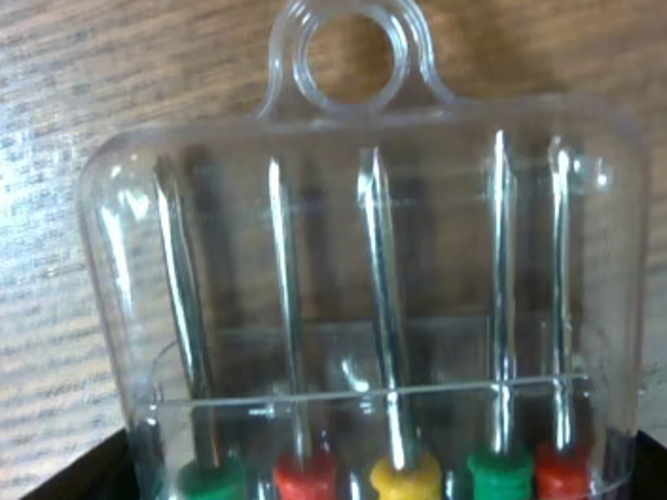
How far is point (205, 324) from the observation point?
0.316 feet

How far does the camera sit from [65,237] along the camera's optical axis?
102 mm

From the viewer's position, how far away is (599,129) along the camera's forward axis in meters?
0.086

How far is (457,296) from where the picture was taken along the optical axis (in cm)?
9.1

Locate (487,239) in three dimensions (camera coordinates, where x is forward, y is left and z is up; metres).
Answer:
(0.090, -0.023, 0.002)

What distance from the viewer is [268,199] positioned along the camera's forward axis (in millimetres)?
91

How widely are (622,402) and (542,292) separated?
23 mm

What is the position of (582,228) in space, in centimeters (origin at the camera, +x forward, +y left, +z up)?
(8.8, -3.7, 0.3)

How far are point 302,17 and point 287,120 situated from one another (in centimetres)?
1.5

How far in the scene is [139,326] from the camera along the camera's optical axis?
101 millimetres

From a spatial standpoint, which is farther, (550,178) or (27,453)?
(27,453)

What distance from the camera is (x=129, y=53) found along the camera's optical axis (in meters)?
0.092

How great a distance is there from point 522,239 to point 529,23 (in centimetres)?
3.1

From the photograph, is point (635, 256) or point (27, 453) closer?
point (635, 256)

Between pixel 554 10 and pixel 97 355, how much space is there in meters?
0.091

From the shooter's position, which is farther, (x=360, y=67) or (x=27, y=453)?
(x=27, y=453)

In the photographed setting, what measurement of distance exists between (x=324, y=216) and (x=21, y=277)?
53mm

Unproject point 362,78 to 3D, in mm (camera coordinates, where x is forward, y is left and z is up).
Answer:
(89, -4, 25)

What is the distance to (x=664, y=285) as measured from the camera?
0.306 feet

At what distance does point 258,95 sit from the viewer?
92 mm
